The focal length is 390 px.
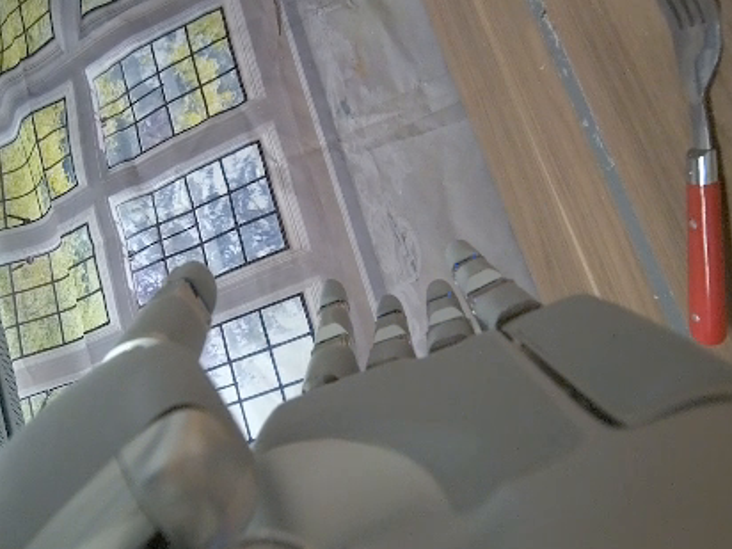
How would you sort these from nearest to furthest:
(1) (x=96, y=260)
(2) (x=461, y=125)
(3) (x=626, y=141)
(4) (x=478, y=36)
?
1. (3) (x=626, y=141)
2. (4) (x=478, y=36)
3. (2) (x=461, y=125)
4. (1) (x=96, y=260)

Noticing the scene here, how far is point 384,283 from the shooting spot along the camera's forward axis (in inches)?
22.10

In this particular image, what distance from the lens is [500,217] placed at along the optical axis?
558 millimetres

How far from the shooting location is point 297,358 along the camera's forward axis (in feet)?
1.852

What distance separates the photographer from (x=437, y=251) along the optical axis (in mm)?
561

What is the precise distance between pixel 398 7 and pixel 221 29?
0.283 meters

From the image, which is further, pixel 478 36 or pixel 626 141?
pixel 478 36

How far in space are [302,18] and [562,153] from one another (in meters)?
0.451

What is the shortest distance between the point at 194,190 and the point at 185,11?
286mm

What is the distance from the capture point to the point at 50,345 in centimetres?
65.2

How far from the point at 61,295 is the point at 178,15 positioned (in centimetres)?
50.1

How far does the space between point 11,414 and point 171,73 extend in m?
1.201

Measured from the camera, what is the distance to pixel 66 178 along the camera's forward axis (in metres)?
0.643

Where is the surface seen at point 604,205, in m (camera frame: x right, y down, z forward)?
(0.177, -0.048, 0.318)

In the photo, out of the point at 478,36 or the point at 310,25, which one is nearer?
the point at 478,36

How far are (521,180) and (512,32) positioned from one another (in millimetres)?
148

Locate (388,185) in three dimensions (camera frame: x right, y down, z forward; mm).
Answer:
(29, -118, 571)

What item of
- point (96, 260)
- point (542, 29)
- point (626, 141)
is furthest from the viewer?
point (96, 260)

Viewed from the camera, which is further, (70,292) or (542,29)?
(70,292)

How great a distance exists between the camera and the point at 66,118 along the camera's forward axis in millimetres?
653

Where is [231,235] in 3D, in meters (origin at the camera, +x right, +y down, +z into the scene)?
(-0.207, -0.055, 0.586)

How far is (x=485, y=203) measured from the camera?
1.840 ft

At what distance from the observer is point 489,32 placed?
402 millimetres
